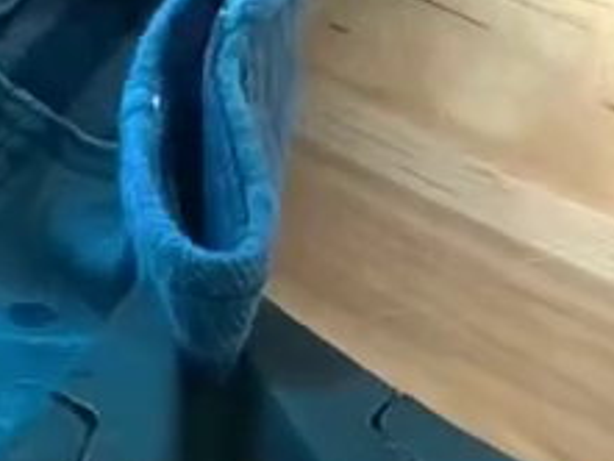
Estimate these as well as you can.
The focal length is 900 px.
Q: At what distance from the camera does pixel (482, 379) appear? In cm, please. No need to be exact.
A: 18 cm
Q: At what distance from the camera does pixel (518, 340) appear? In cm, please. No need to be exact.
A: 18 cm
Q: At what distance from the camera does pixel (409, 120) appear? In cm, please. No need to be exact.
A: 19 cm
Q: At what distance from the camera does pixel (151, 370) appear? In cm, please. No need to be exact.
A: 8 cm
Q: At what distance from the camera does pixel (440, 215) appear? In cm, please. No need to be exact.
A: 19 cm
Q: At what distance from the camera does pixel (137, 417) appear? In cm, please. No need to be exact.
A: 7 cm
